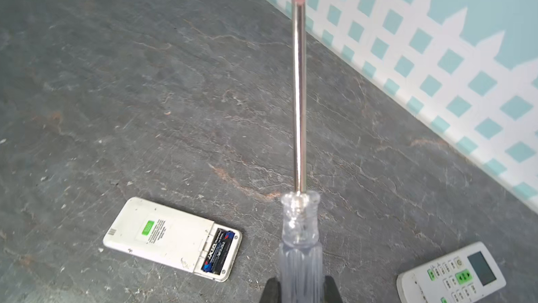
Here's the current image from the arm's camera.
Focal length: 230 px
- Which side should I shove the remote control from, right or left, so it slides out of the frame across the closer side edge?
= right
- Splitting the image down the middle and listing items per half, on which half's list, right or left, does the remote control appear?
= left
